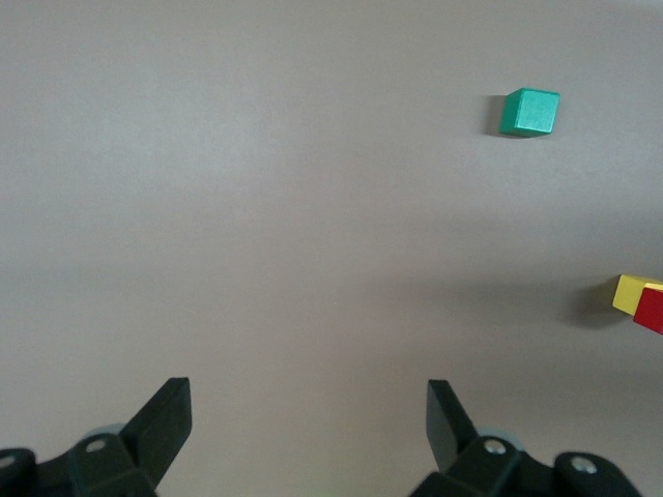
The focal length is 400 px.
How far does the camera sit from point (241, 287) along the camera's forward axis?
1.925 feet

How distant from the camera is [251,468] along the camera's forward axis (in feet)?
2.11

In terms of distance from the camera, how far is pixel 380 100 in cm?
53.9

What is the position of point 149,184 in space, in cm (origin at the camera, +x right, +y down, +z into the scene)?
(-25.9, -9.6, 56.1)

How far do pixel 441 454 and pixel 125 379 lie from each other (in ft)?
2.02

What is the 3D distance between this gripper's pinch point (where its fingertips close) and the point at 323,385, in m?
0.47

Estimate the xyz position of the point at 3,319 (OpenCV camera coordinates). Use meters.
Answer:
(-0.497, 0.100, 0.598)

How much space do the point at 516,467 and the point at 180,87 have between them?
576 millimetres

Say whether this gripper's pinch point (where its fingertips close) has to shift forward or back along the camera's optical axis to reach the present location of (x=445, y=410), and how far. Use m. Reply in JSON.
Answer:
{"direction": "back", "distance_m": 0.037}

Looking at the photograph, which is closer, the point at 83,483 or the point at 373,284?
the point at 83,483

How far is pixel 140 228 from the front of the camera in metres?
0.57

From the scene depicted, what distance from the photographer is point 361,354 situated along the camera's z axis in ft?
1.99

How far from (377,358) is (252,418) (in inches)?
8.62

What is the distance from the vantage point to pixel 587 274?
0.58 m

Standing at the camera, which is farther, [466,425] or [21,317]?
[21,317]

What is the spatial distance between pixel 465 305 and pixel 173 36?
549 mm

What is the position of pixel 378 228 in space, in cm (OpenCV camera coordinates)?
(6.2, -3.5, 57.0)

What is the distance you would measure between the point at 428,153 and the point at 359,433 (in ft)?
1.43

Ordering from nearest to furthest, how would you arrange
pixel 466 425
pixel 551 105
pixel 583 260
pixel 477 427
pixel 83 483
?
pixel 83 483 → pixel 466 425 → pixel 551 105 → pixel 583 260 → pixel 477 427

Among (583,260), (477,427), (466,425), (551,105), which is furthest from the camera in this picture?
(477,427)

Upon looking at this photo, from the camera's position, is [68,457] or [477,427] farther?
[477,427]

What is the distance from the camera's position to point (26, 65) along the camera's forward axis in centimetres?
53.2

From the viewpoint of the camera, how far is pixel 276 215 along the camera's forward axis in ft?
1.86

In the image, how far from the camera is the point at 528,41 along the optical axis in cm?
52.5

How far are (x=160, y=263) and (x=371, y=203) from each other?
0.32 meters

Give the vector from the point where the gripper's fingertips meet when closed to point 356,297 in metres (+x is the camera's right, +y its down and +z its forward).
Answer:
(0.043, 0.003, 0.425)

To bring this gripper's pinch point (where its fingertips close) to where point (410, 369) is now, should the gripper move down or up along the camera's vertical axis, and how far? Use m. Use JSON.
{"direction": "down", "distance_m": 0.115}
